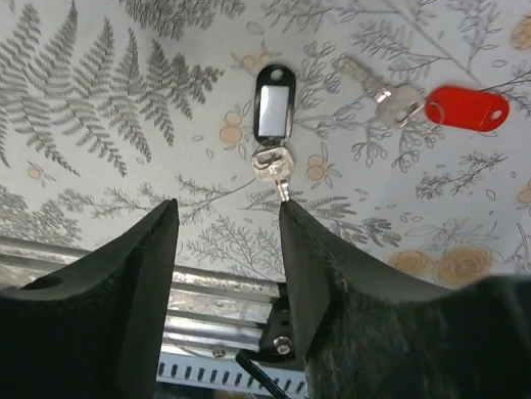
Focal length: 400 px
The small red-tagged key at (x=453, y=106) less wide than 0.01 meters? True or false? False.
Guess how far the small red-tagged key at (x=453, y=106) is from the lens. 22.1 centimeters.
